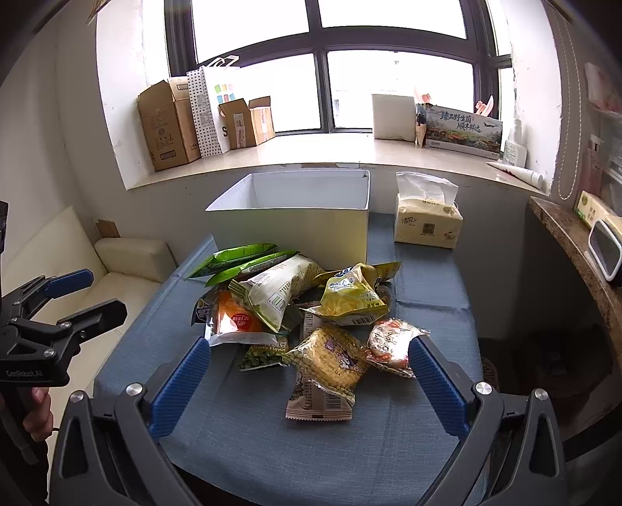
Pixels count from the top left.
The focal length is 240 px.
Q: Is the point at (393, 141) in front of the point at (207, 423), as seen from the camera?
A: Nope
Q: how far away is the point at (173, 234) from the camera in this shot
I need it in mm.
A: About 831 millimetres
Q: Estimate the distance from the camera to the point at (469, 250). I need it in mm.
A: About 547 millimetres
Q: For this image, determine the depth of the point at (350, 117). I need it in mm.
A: About 913 millimetres
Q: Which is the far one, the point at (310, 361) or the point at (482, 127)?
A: The point at (482, 127)
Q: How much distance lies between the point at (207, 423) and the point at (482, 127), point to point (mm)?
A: About 1034 millimetres
